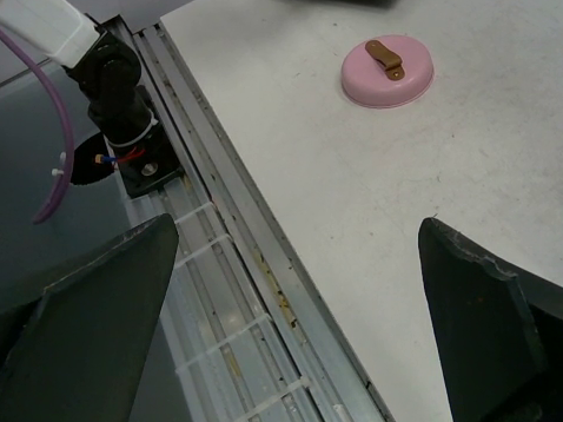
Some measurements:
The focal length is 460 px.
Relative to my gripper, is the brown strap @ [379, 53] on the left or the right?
The answer is right.
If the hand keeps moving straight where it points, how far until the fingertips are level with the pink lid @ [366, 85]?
328 mm along the approach axis.
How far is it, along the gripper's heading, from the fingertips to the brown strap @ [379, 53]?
373 mm along the approach axis.
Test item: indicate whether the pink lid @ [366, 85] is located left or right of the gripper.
Looks like right.
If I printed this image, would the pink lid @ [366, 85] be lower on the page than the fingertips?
No.
